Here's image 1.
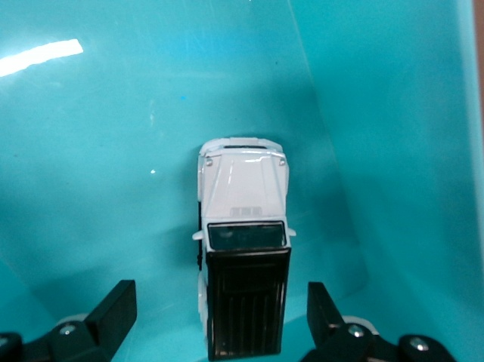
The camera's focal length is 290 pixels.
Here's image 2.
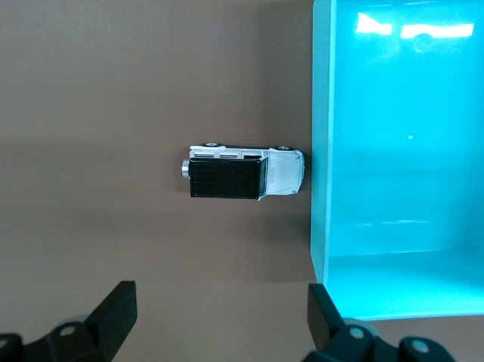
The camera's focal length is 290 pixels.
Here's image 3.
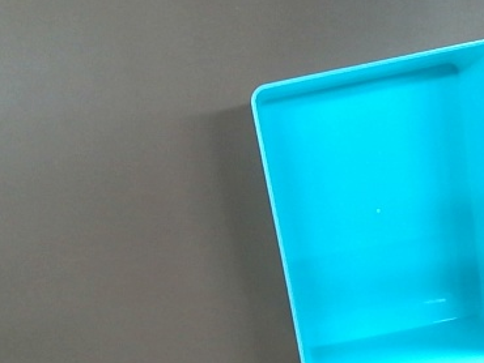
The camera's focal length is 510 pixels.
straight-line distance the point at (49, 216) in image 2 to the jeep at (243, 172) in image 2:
25.1 cm
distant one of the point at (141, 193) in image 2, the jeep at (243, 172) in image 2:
the point at (141, 193) in image 2
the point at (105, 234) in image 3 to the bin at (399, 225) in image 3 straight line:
33.8 cm
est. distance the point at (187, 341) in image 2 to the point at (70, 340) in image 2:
36.5 cm
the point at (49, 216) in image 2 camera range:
35.6 cm
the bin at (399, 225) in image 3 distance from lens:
58.2 cm
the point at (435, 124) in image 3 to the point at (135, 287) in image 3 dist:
38.9 cm
